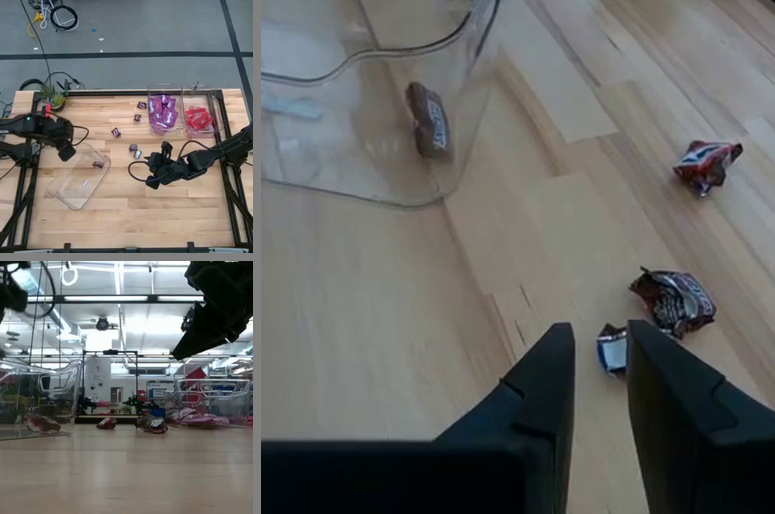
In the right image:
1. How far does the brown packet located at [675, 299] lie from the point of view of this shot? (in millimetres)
Approximately 230 millimetres.
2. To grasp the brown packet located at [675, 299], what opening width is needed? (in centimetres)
I'd say 2.9 centimetres.
